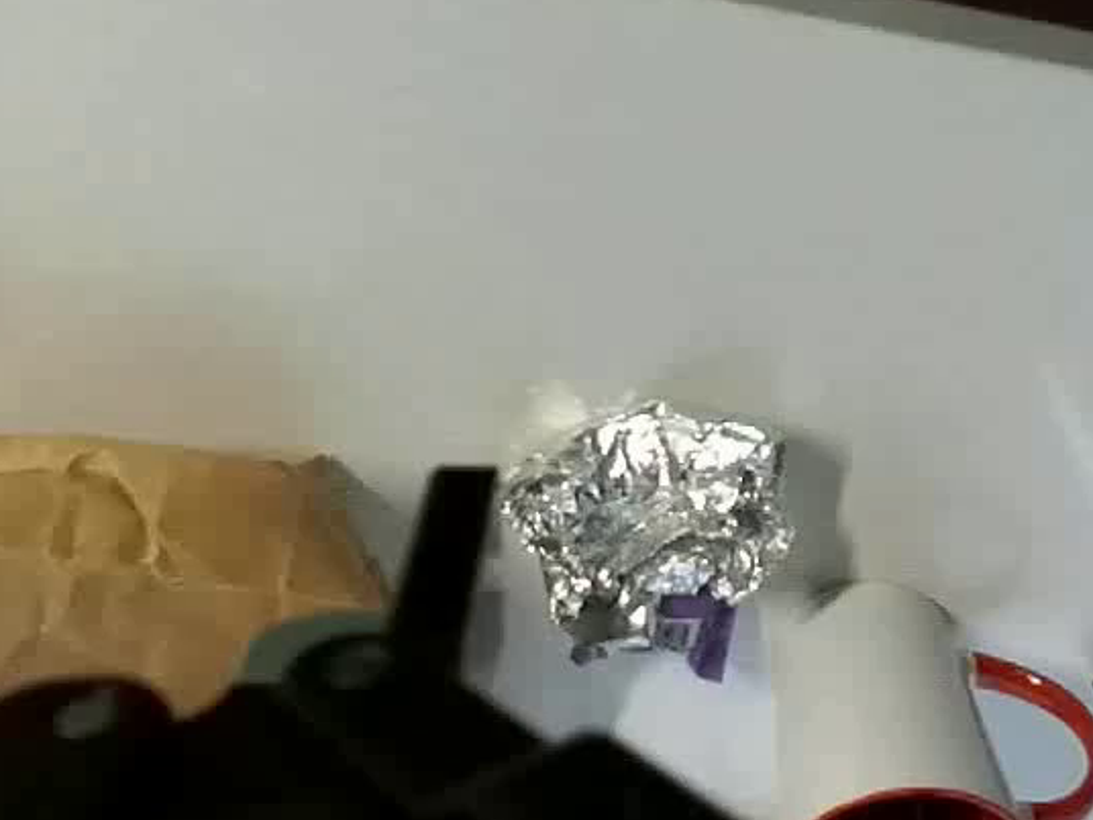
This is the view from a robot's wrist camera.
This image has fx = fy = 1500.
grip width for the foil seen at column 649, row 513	9.5 centimeters
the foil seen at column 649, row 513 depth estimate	53.1 centimeters
